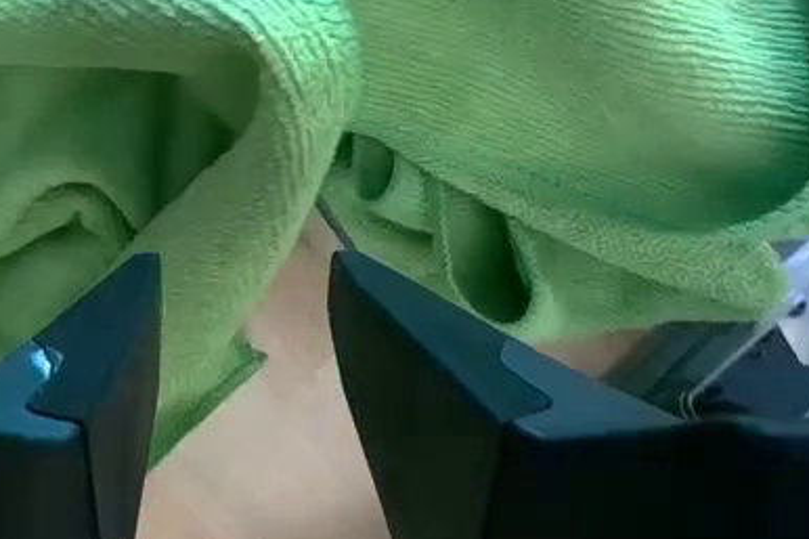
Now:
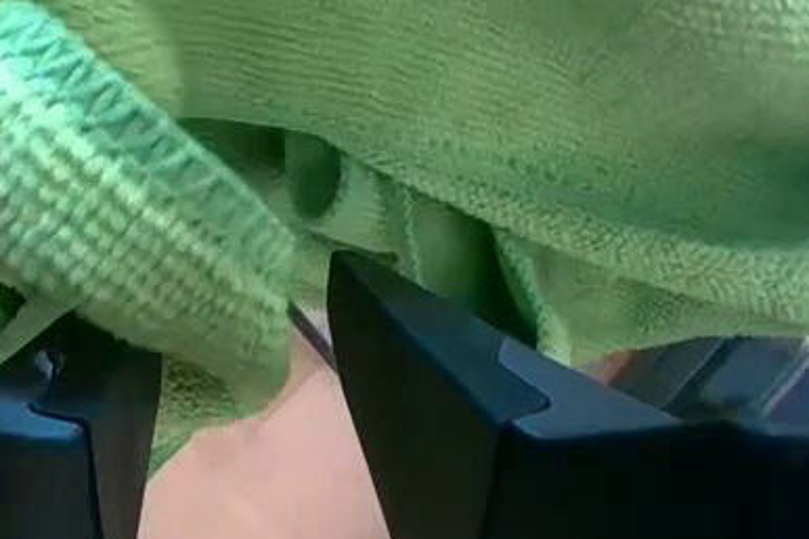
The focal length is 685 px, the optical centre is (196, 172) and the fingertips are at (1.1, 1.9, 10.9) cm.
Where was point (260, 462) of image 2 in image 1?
[315, 397]
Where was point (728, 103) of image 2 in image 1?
[667, 135]
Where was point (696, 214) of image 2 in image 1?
[651, 213]
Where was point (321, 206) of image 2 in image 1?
[377, 192]
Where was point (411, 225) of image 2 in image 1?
[443, 210]
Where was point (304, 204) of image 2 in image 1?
[364, 190]
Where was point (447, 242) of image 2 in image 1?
[470, 225]
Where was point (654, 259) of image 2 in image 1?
[627, 248]
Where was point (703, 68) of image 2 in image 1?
[646, 109]
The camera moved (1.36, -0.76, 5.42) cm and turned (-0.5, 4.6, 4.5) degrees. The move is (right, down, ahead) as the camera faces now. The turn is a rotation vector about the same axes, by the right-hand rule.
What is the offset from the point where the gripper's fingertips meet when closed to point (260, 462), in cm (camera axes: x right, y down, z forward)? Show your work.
Match in image 1: (315, 397)
Lens distortion: small
With the camera's turn undone = (315, 397) rotated by (0.5, -4.6, -4.5) degrees = (276, 380)
Disparity in y = 380 - 462 = -82 px
Pixels from centre = 380 - 172 = 208 px
Depth = (focal length * move down - pixels from centre * move ahead) / disparity = (685 * (-0.76) - 208 * 5.42) / (-82) = (-520.6 - 1127.36) / (-82) = -1647.96 / (-82) = 20.1 cm
Right of the camera = (x - centre x) * depth / focal length = (260 - 196) * 20.1 / 685 = 1.9 cm
Down from the camera = (y - centre y) * depth / focal length = (462 - 172) * 20.1 / 685 = 8.5 cm
From the fingertips = (right, down, depth) - fingertips = (1.9, 8.5, 20.1) - (1.1, 1.9, 10.9) = (0.8, 6.6, 9.2) cm
Between the fingers? no
